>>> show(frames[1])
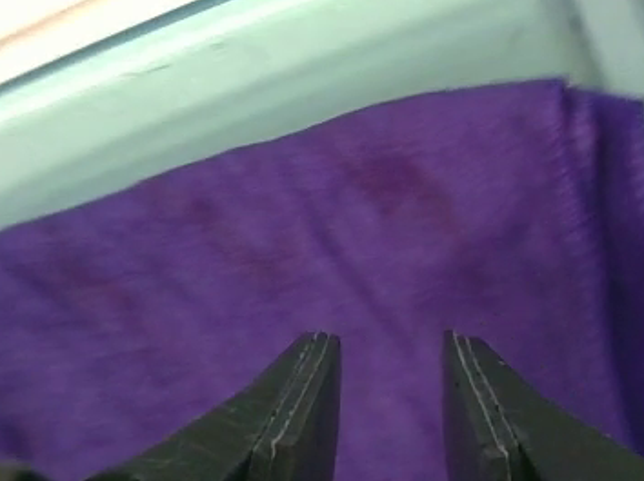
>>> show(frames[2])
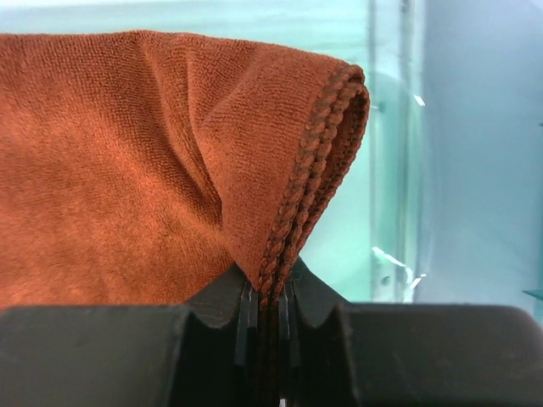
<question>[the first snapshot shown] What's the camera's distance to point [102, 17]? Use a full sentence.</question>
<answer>The distance between the lens and point [102, 17] is 300 mm.</answer>
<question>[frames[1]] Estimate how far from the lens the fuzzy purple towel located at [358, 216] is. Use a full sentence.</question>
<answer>The estimated depth of the fuzzy purple towel located at [358, 216] from the camera is 224 mm.</answer>
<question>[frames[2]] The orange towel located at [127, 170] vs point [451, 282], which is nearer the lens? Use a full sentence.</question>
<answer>For the orange towel located at [127, 170] versus point [451, 282], closer to the camera is the orange towel located at [127, 170].</answer>
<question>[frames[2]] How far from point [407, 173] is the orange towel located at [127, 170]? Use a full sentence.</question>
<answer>The real-world distance between the orange towel located at [127, 170] and point [407, 173] is approximately 188 mm.</answer>
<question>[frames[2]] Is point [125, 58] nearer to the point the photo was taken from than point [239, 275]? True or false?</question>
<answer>false</answer>
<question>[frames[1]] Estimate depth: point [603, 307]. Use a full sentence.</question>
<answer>The camera sees point [603, 307] at a depth of 193 mm.</answer>
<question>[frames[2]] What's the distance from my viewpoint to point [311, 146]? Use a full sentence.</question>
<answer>The range from the camera to point [311, 146] is 88 mm.</answer>
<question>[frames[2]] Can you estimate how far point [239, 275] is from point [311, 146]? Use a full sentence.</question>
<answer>The distance separating point [311, 146] and point [239, 275] is roughly 43 mm.</answer>
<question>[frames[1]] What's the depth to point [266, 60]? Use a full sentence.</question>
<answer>From the lens, point [266, 60] is about 257 mm away.</answer>
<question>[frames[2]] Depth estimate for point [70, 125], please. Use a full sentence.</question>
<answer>Measured from the camera, point [70, 125] is 144 mm away.</answer>
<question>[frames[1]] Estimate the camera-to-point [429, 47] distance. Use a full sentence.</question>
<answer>Point [429, 47] appears at a camera distance of 249 mm.</answer>
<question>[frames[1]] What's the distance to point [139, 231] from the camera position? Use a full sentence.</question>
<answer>Seen from the camera, point [139, 231] lies at a depth of 249 mm.</answer>
